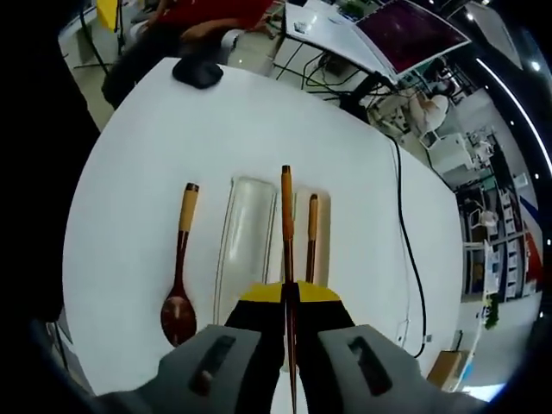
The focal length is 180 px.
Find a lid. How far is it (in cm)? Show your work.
Location: (246, 246)
Endpoints: (220, 248), (268, 256)
Apparent size = sqrt((268 - 220)^2 + (256 - 248)^2) = 49 px
Physical size ≈ 5.5 cm
Depth = focal length * physical size / apparent size = 180 * 5.5 / 49 = 20.2 cm
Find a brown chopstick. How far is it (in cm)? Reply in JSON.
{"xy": [285, 219], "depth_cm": 12.7}
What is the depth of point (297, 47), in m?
1.284
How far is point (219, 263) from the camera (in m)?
0.180
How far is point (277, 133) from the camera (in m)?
0.263
